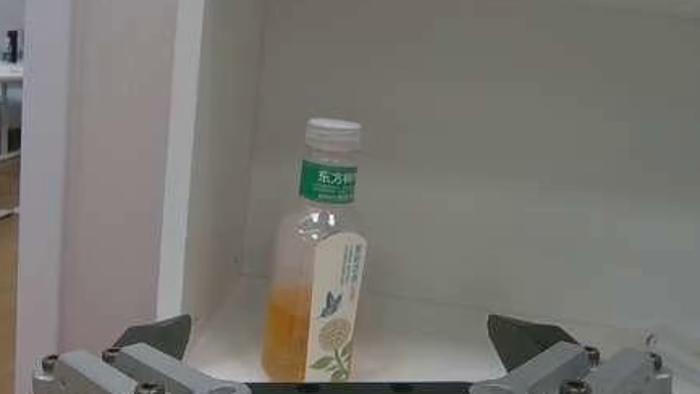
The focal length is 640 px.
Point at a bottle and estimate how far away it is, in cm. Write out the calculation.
Pixel: (322, 246)
Edge pixels: (275, 246), (363, 257)
Span in pixels = √((363 - 275)² + (257 - 246)²) = 89 px
Physical span ≈ 6.5 cm
Depth = focal length × physical span / span in pixels = 640 × 6.5 / 89 = 46.7 cm
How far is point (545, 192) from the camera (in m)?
0.656
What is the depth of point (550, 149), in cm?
64.7
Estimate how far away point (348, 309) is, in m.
0.470
